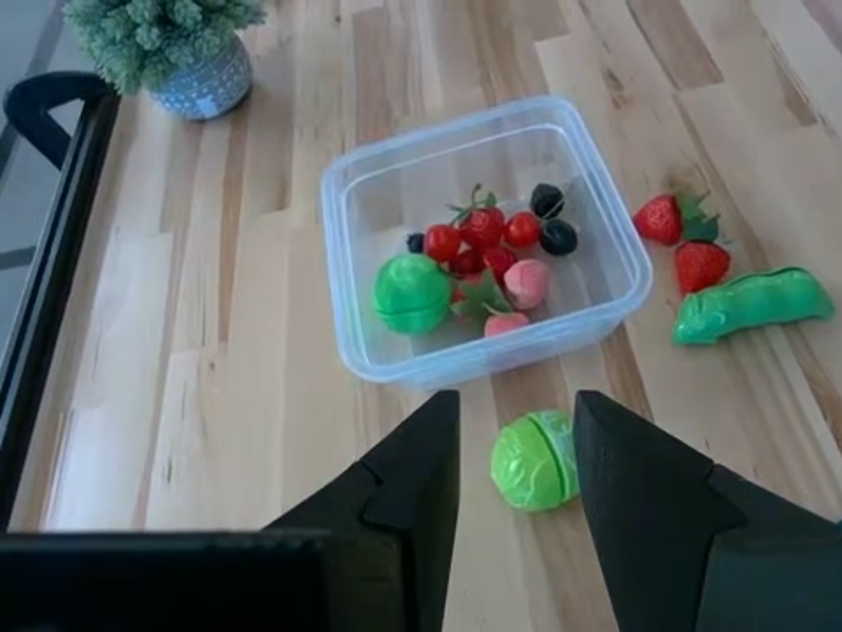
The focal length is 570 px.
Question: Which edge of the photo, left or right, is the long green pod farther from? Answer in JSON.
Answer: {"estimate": "left"}

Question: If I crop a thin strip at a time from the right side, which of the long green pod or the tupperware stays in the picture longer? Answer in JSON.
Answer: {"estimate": "the tupperware"}

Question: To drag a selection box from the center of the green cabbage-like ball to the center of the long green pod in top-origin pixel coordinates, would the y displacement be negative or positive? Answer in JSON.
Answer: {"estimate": "negative"}

